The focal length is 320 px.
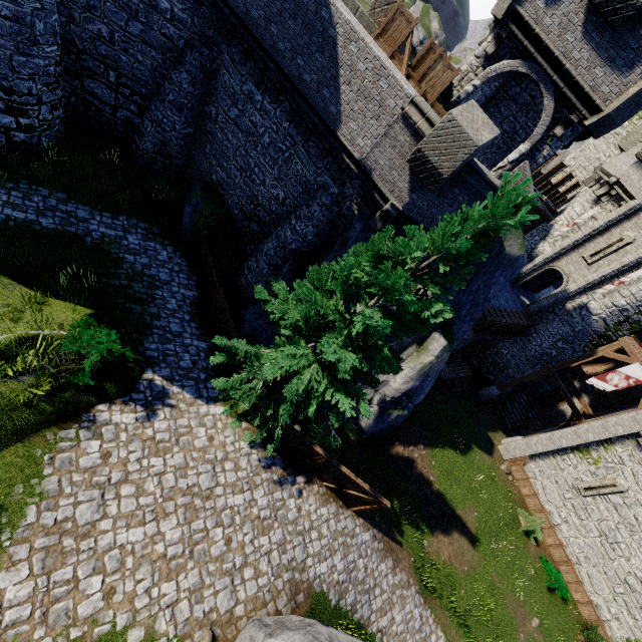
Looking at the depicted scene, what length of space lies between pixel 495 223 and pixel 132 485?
1005 centimetres

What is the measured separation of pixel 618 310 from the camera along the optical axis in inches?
821

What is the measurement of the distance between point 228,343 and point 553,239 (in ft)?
83.0

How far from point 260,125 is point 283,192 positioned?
279 centimetres

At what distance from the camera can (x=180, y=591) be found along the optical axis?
7.41 meters

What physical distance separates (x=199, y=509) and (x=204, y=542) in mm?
781

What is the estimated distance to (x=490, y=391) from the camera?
24.7 m

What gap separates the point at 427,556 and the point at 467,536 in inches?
145

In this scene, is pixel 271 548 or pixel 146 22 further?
pixel 146 22

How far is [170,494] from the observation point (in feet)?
27.3

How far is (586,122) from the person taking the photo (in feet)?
36.9

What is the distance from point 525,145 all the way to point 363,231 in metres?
7.03

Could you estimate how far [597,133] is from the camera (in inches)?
451

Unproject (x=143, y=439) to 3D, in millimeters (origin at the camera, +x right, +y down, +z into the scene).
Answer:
(-4757, 3194, 8625)

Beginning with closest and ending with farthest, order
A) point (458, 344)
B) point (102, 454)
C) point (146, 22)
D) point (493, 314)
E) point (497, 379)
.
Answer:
point (102, 454) → point (146, 22) → point (493, 314) → point (458, 344) → point (497, 379)

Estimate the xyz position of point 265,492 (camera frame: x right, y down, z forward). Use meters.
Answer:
(-1.78, 5.47, 10.27)

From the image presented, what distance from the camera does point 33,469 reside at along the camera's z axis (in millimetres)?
6805

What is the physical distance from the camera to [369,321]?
745 cm

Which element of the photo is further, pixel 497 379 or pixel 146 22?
pixel 497 379

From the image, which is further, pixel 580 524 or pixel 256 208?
pixel 580 524

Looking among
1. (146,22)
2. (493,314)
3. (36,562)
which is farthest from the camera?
(493,314)

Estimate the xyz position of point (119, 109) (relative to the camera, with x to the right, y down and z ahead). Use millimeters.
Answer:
(-9550, -10027, 15242)

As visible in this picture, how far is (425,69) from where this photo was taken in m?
12.7
